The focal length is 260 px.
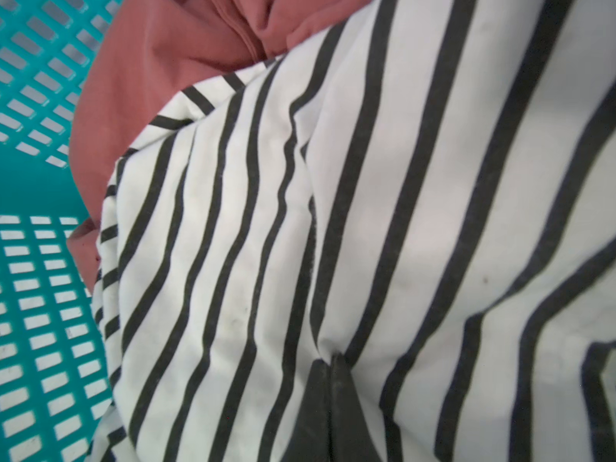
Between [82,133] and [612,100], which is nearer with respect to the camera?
[612,100]

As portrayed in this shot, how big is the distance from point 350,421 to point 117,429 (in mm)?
106

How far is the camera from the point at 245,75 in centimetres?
11.2

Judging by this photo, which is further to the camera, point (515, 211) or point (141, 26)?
point (141, 26)

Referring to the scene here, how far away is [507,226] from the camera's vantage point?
0.211 feet

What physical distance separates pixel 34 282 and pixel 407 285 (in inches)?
7.63

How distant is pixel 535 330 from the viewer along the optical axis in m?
0.071

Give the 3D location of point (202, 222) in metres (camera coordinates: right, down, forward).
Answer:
(-0.044, -0.003, 0.113)

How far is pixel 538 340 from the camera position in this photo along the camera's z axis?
0.233 feet

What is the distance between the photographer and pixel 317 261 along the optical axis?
0.083 meters

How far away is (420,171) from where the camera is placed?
6.9 centimetres

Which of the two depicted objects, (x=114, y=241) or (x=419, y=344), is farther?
(x=114, y=241)

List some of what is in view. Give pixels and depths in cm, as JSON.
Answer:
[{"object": "black-striped cloth", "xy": [402, 201], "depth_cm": 7.2}]

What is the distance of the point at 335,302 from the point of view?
82mm

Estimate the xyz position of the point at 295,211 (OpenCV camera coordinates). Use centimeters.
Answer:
(-0.4, -0.7, 9.2)

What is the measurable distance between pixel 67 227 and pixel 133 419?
134mm

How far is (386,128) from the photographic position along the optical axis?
7.0 centimetres

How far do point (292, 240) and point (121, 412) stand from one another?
0.097m
